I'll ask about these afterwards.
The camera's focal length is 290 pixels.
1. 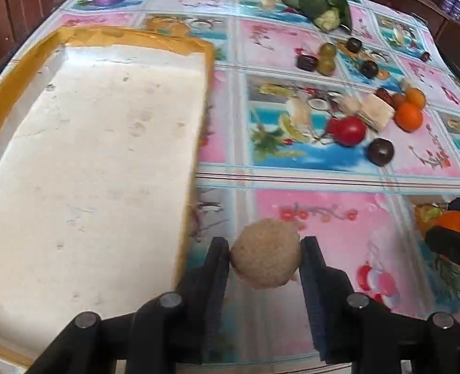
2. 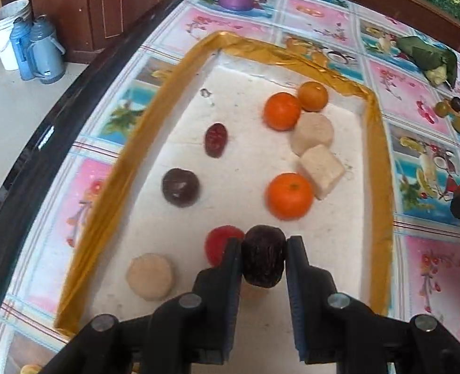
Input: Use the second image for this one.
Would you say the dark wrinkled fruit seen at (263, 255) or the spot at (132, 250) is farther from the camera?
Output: The more distant is the spot at (132, 250).
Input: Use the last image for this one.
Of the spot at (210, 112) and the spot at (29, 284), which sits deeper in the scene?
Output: The spot at (210, 112) is farther.
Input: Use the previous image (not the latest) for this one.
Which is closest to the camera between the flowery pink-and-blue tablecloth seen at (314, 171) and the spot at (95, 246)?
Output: The closer one is the spot at (95, 246).
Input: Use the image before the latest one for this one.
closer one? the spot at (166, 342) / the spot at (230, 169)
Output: The spot at (166, 342) is closest.
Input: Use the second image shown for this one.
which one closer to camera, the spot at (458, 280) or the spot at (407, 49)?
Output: The spot at (458, 280) is closer to the camera.
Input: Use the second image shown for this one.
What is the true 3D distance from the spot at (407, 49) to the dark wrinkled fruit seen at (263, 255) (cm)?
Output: About 52.0 cm apart.
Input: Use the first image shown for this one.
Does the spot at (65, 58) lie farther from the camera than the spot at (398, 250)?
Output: yes
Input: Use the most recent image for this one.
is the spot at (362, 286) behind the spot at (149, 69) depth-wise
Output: no
